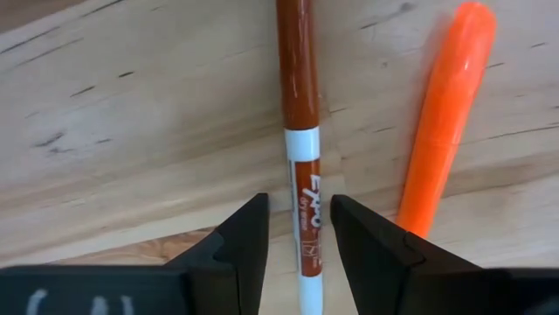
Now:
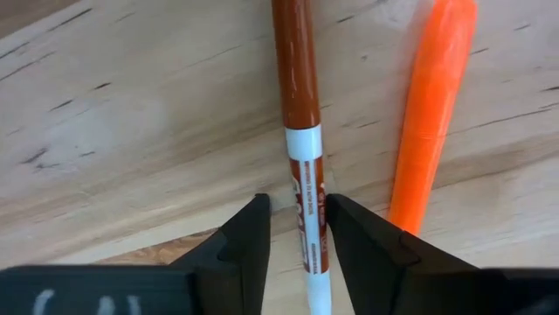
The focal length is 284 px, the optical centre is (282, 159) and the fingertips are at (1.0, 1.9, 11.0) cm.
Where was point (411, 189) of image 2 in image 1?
[420, 195]
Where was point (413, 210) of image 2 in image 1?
[422, 216]
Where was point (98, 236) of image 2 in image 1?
[106, 225]
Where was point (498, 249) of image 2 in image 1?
[503, 262]
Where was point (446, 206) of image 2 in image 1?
[453, 215]
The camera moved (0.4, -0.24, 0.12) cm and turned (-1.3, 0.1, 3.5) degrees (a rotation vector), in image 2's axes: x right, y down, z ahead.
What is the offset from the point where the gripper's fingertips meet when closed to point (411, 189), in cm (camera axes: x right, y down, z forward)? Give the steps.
Match in image 1: (420, 195)
Lens distortion: small
Without the rotation = (420, 195) rotated by (1.3, -0.1, -3.5) degrees = (421, 180)
Disparity in x = 421 - 411 = 10 px
Pixels from centre = 421 - 282 = 139 px
Depth = (focal length * move right - pixels from centre * move ahead) / disparity = (284 * 0.4 - 139 * 0.12) / 10 = (113.6 - 16.68) / 10 = 96.92 / 10 = 9.7 cm
Right of the camera = (x - centre x) * depth / focal length = (411 - 282) * 9.7 / 284 = 4.4 cm
Down from the camera = (y - centre y) * depth / focal length = (189 - 159) * 9.7 / 284 = 1.0 cm
Offset = (right, down, depth) - fingertips = (4.4, 1.0, 9.7) - (1.0, 1.9, 11.0) = (3.4, -0.9, -1.3) cm
Between the fingers? maybe
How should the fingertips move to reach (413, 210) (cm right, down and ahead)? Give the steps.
Match in image 1: (422, 216)
Lens distortion: small
Without the rotation = (422, 216) rotated by (1.3, -0.1, -3.5) degrees = (424, 201)
Disparity in x = 424 - 413 = 11 px
Pixels from centre = 424 - 282 = 142 px
Depth = (focal length * move right - pixels from centre * move ahead) / disparity = (284 * 0.4 - 142 * 0.12) / 11 = (113.6 - 17.04) / 11 = 96.56 / 11 = 8.8 cm
Right of the camera = (x - centre x) * depth / focal length = (413 - 282) * 8.8 / 284 = 4.1 cm
Down from the camera = (y - centre y) * depth / focal length = (210 - 159) * 8.8 / 284 = 1.6 cm
Offset = (right, down, depth) - fingertips = (4.1, 1.6, 8.8) - (1.0, 1.9, 11.0) = (3.1, -0.3, -2.2) cm
Between the fingers? maybe
